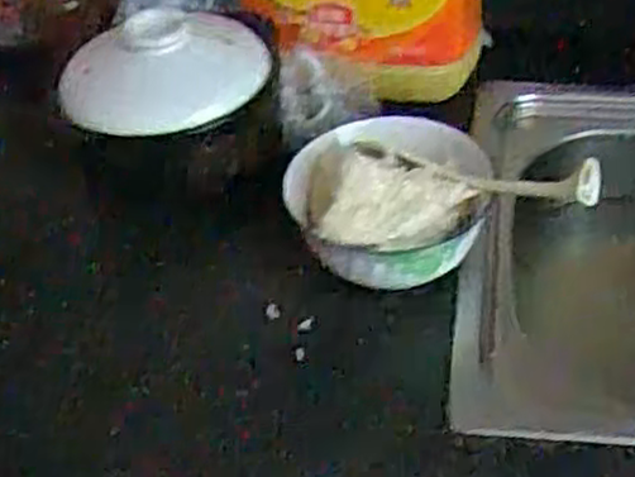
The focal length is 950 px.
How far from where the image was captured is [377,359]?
65.6 centimetres

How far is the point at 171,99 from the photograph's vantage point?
724 millimetres

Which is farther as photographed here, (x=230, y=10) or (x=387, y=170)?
(x=230, y=10)

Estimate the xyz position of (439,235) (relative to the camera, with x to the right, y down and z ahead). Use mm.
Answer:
(83, -2, 640)

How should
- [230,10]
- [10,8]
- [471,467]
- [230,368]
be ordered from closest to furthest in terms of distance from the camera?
[471,467], [230,368], [230,10], [10,8]

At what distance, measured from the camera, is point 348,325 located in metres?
0.672

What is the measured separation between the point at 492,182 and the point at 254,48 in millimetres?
239

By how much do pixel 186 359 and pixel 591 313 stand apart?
37.1cm

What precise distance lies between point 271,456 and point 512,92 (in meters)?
0.388

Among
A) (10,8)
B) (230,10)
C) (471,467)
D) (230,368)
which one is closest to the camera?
(471,467)

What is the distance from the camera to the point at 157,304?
0.701 meters

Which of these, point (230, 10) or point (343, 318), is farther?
point (230, 10)

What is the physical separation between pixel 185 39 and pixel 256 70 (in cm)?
5.9

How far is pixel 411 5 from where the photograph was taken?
0.765 m

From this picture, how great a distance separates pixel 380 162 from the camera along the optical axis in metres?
0.669

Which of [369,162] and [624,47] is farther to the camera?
[624,47]

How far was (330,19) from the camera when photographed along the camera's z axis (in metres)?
0.798

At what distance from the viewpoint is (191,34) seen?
739mm

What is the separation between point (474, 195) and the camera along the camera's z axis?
645 mm

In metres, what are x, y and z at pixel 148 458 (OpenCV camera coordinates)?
(-0.109, 0.142, 0.636)

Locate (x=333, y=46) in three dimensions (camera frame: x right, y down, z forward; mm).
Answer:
(14, -167, 820)

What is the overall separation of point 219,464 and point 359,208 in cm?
19.2

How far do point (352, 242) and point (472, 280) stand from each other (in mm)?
94
